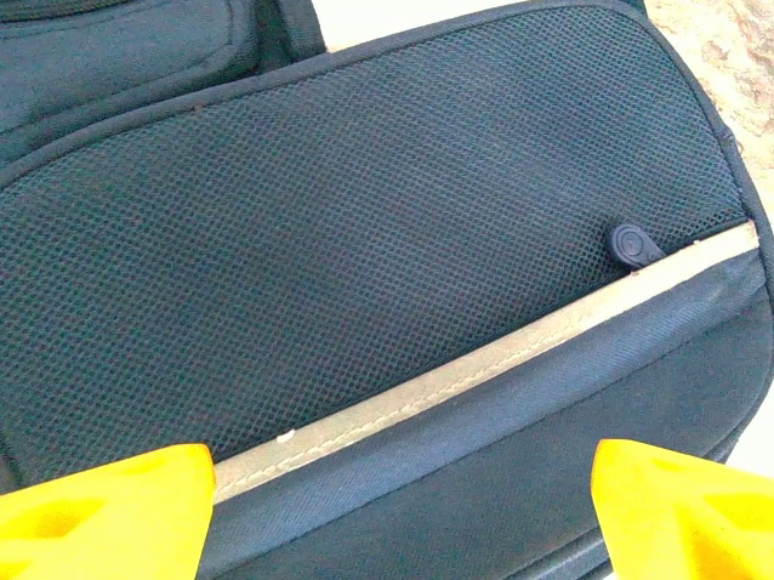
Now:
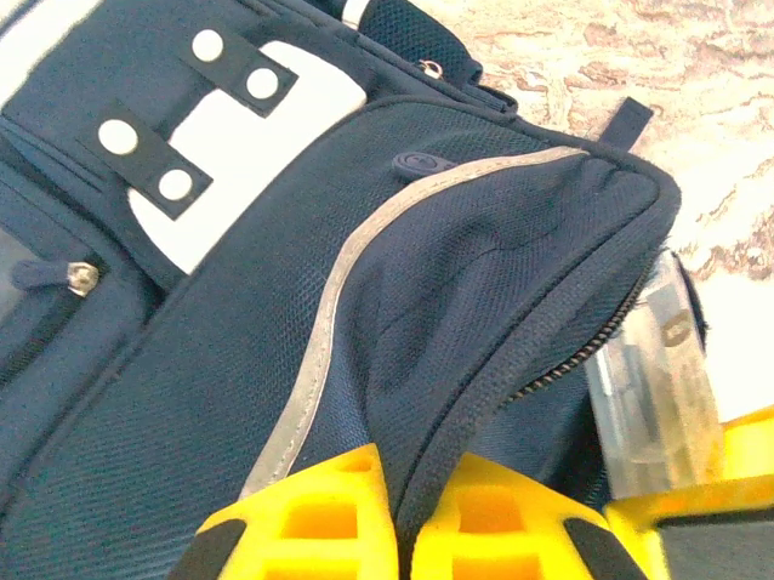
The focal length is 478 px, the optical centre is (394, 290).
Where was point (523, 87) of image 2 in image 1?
hidden
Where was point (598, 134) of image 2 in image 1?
hidden
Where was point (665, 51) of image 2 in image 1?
[758, 95]
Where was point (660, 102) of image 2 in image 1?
[742, 141]
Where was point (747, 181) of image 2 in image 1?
out of view
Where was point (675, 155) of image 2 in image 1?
hidden
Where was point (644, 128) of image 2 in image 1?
hidden
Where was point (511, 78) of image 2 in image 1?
hidden
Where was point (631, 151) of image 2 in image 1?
hidden
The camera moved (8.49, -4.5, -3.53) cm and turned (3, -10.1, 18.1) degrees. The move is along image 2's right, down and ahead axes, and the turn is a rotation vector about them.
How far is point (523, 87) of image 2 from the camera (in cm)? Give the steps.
Match in image 1: hidden, so can't triangulate
Depth ≈ 35.8 cm
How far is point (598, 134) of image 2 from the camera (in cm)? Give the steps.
Match in image 1: hidden, so can't triangulate
Depth ≈ 36.0 cm
